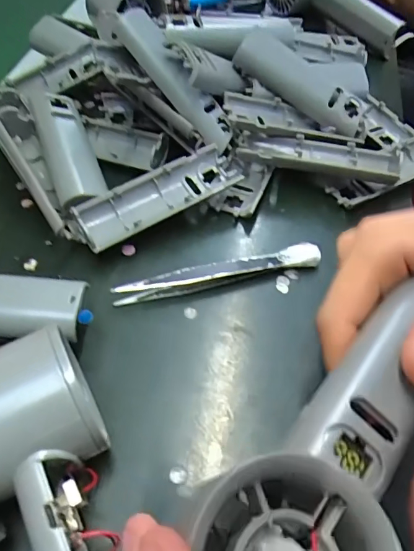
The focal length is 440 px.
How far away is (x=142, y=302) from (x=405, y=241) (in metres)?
0.142

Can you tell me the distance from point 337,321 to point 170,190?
154 millimetres

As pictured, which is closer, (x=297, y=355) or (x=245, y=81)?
(x=297, y=355)

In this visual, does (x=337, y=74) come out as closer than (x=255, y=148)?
No

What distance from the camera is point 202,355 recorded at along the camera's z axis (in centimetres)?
23.4

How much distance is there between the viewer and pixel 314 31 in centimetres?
41.1

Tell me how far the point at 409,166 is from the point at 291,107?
0.321 feet

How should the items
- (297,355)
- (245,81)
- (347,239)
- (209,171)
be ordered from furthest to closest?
(245,81) → (209,171) → (297,355) → (347,239)

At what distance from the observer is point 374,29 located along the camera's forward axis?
416 millimetres

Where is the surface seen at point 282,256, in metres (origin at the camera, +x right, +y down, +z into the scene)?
(0.045, -0.011, 0.266)

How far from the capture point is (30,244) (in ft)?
0.909

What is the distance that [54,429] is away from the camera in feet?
0.534

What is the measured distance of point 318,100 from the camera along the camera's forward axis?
0.326m

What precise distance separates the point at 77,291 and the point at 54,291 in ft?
0.039

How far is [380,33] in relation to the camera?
16.30 inches

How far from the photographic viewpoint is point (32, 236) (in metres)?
0.281

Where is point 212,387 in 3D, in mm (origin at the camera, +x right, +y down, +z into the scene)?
(3, 57, 223)

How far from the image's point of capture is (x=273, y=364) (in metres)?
0.232

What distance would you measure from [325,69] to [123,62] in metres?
0.159

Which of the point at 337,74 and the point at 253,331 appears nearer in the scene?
the point at 253,331

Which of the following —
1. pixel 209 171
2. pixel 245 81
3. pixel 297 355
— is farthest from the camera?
pixel 245 81

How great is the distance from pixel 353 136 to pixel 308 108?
39 millimetres

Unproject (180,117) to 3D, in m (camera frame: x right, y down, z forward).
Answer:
(-0.018, -0.105, 0.293)
